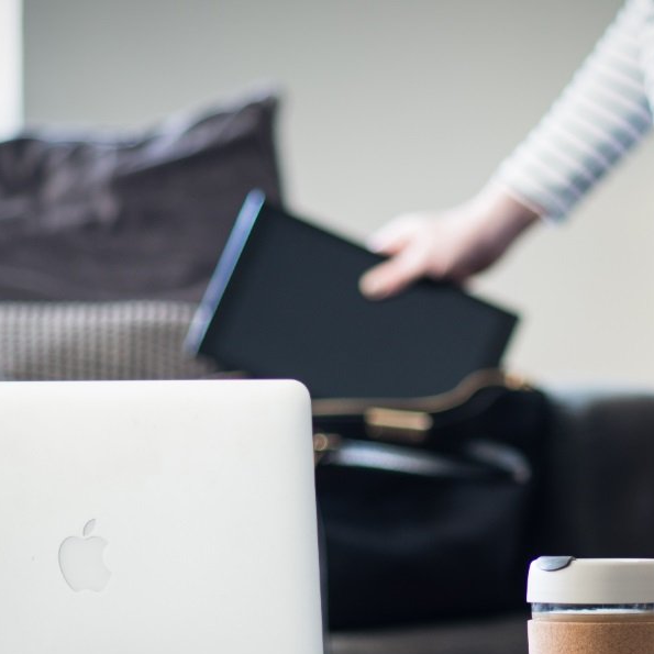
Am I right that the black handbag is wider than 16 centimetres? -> yep
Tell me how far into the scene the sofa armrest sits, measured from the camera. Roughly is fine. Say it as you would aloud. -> two hundred thirty-six centimetres
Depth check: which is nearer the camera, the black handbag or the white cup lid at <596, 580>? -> the white cup lid
